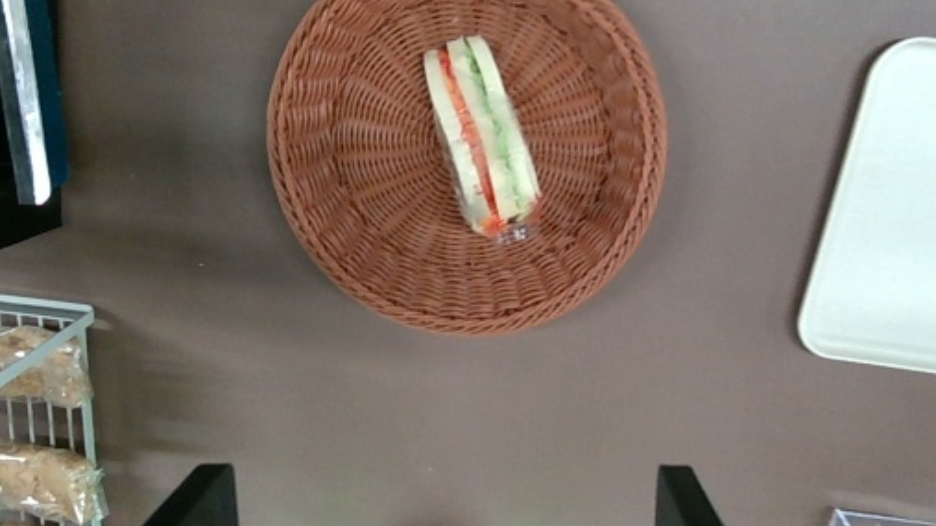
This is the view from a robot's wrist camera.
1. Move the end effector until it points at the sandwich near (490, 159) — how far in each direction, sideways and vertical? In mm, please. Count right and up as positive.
[+4, +58]
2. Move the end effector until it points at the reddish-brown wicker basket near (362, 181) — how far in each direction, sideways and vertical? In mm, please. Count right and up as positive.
[-101, +35]
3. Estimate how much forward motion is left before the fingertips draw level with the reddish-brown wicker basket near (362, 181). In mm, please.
429
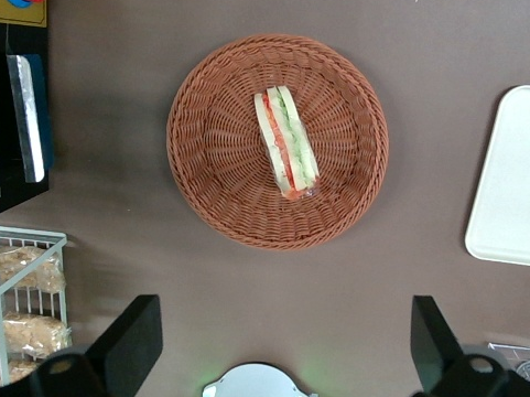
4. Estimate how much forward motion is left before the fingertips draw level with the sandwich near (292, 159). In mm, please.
354
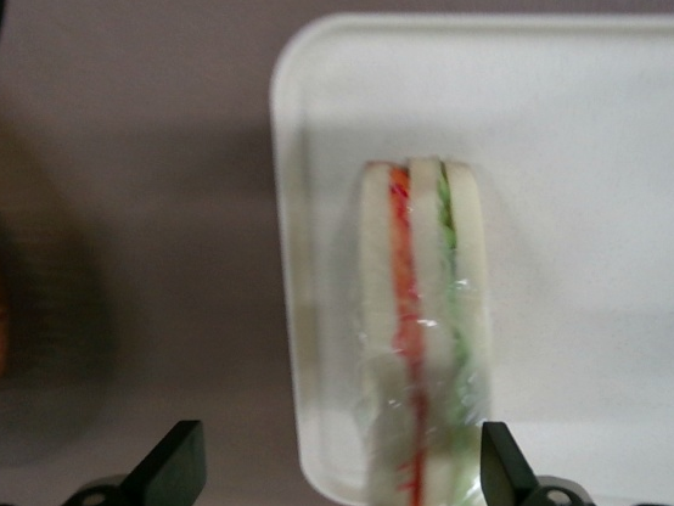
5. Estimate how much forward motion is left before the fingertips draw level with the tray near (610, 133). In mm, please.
48
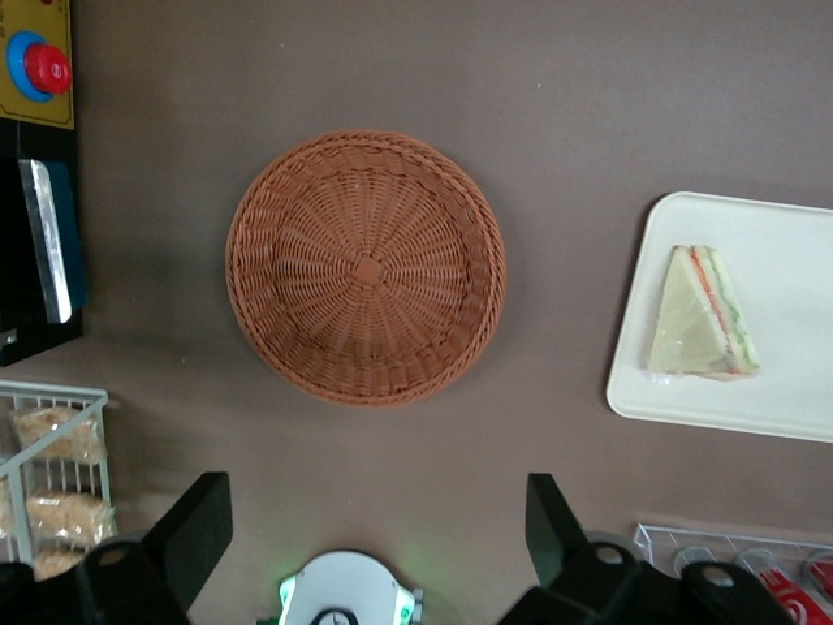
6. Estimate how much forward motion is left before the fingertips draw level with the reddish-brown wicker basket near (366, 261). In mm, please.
413
